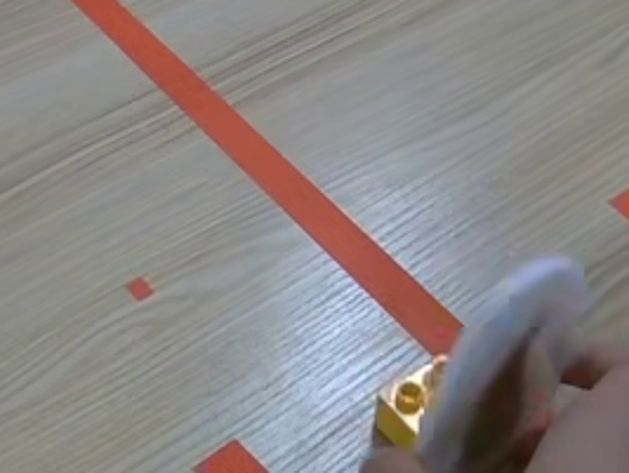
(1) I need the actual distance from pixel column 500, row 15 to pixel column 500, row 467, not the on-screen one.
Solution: 29.6 cm
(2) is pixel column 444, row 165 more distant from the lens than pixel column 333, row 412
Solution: yep
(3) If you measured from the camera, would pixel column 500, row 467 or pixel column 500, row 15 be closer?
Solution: pixel column 500, row 467
